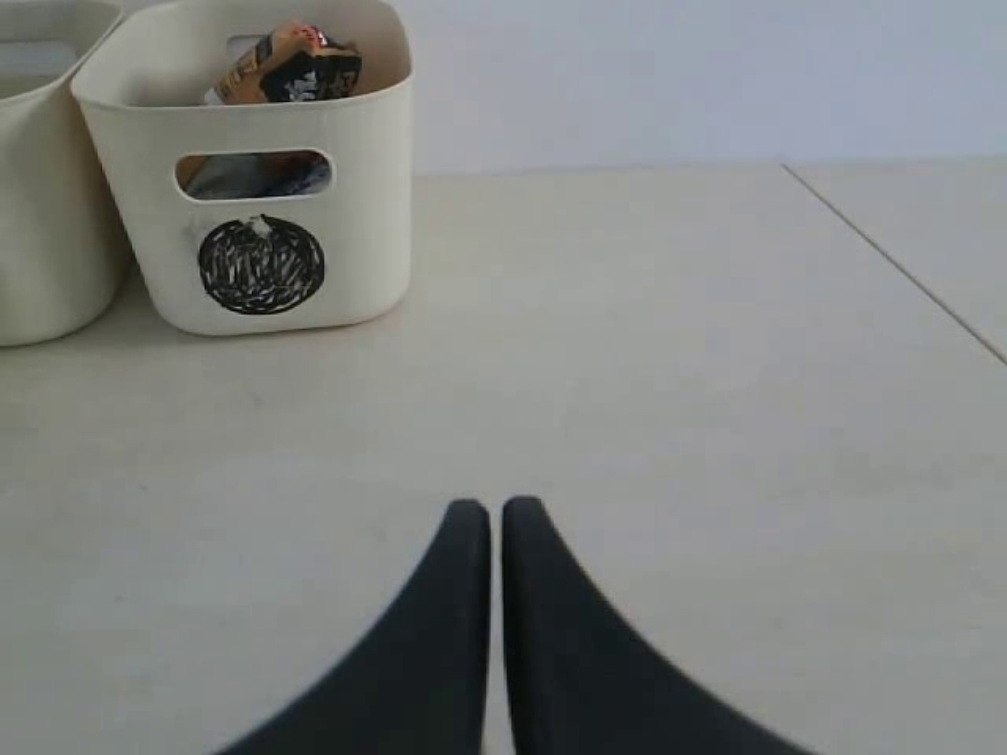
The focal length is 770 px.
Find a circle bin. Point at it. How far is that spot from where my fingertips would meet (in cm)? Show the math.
Where the fingertips would meet: pixel (498, 552), depth ≈ 12.0 cm
Circle bin: pixel (364, 189), depth ≈ 42.2 cm
Ahead = object depth − fingertip depth = 42.2 − 12.0 = 30.2 cm
Right of the fingertips ≈ -7.4 cm
Down from the fingertips ≈ -11.7 cm
Straight-line distance = √(ahead² + right² + down²) = √(30.2² + (-7.4)² + (-11.7)²) = 33.2 cm
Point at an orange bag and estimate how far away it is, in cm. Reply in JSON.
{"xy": [291, 65], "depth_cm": 45.5}
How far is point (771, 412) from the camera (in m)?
0.417
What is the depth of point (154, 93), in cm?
53.1
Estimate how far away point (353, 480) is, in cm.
37.3
